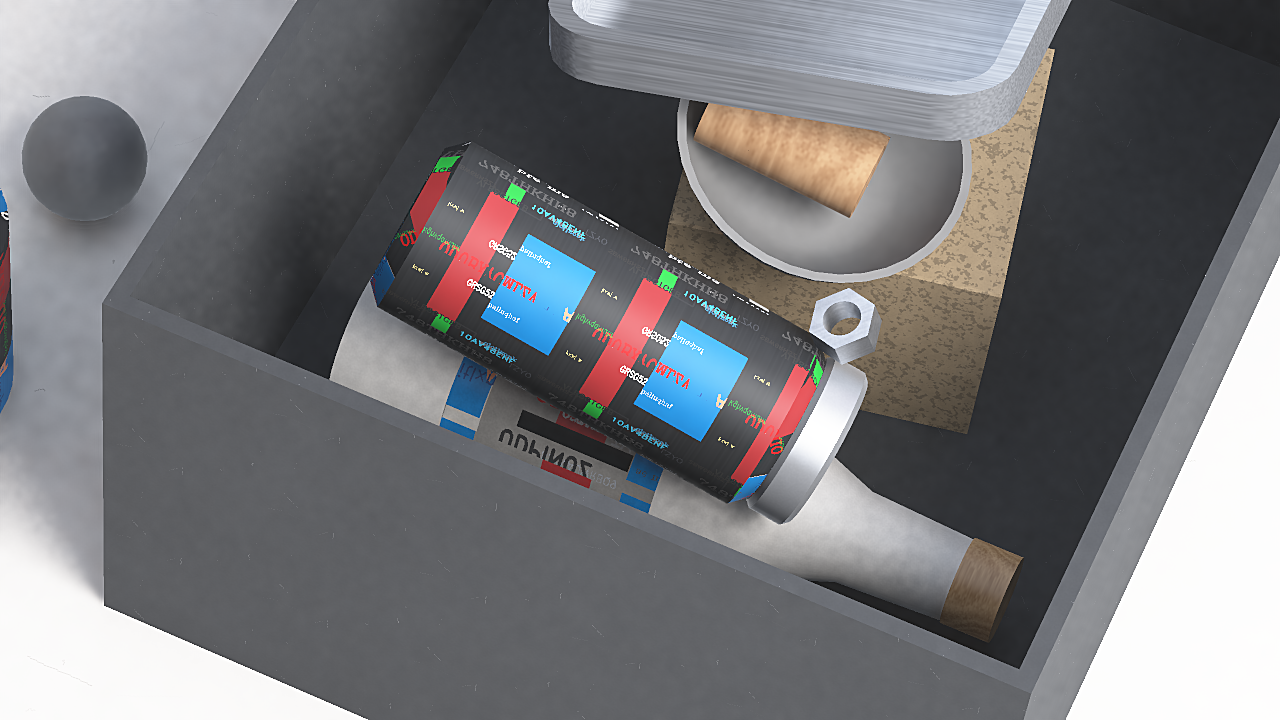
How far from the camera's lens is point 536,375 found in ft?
5.000

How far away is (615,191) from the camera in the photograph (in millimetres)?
1704

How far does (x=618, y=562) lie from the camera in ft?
4.734

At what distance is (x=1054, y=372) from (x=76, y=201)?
1.114 ft

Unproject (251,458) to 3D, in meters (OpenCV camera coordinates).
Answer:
(-0.118, 0.030, 1.485)

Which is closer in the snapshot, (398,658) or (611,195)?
(398,658)

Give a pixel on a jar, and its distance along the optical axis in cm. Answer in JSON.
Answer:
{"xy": [617, 333], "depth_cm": 151.3}

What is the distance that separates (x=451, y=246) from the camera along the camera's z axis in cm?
150.9

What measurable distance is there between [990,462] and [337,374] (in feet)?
0.744

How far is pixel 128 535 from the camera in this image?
1.552 meters

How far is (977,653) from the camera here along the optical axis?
4.626ft

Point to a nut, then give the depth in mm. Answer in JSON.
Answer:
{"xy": [841, 310], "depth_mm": 1532}

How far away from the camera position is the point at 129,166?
65.23 inches

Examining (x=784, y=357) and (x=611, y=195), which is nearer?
(x=784, y=357)

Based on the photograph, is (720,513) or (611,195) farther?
(611,195)

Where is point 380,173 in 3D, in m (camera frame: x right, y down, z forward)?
(-0.090, -0.065, 1.692)

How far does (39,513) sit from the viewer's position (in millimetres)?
1611

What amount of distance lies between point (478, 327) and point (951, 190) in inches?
6.83

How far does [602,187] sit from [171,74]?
158 mm
